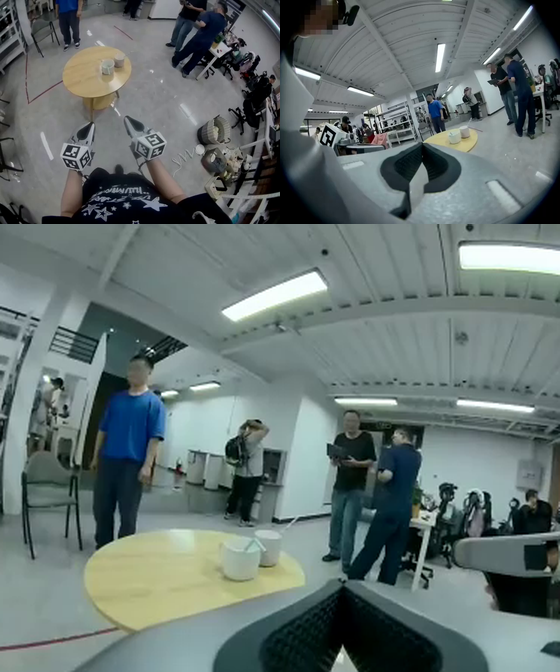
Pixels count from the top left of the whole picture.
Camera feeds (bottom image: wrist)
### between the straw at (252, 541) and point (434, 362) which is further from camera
point (434, 362)

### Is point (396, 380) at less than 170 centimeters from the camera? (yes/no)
no

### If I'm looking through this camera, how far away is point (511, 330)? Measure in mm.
1580 millimeters

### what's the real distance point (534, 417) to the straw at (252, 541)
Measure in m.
5.368 meters

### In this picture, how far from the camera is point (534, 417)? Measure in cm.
261.6 centimeters

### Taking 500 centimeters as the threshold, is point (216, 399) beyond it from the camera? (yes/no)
yes

